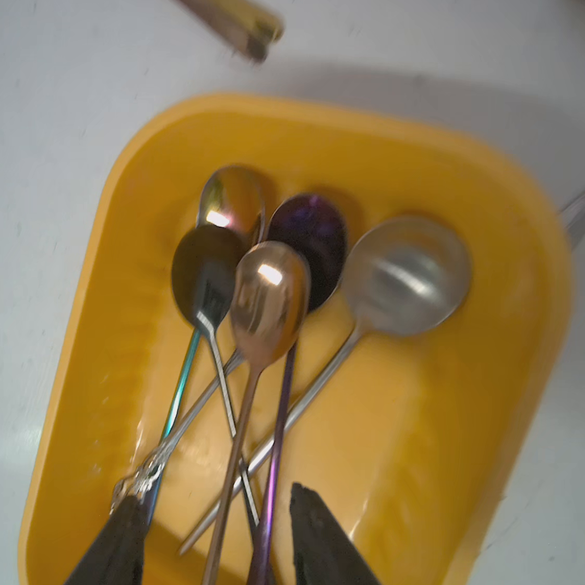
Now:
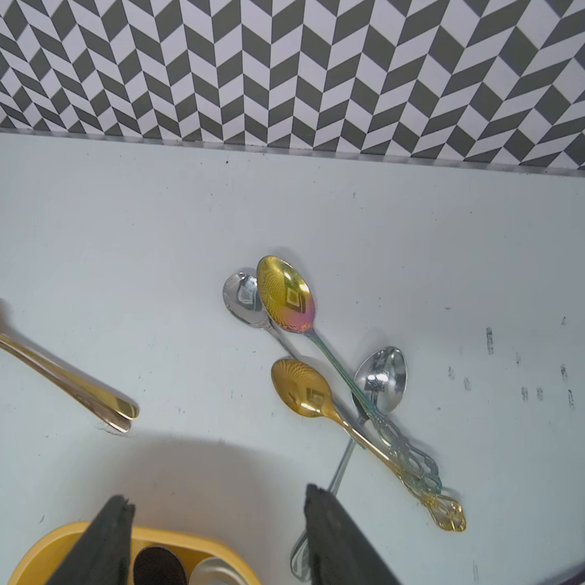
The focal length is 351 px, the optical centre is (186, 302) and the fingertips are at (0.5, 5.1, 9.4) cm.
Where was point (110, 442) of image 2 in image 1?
[233, 76]
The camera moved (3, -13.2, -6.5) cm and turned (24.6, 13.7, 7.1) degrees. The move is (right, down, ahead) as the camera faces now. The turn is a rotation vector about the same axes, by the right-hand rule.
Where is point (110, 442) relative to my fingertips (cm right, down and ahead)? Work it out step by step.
Match in image 1: (233, 76)
Lens distortion: small, but non-square pixels can throw off triangulation
Estimated depth: about 29.2 cm
Right of the camera: about -6.4 cm
Down from the camera: about 10.9 cm
From the fingertips = (right, down, depth) - fingertips = (-6.4, 10.9, 29.2) - (0.5, 5.1, 9.4) = (-6.9, 5.8, 19.8) cm
Would closing now pinch that exact spot? no
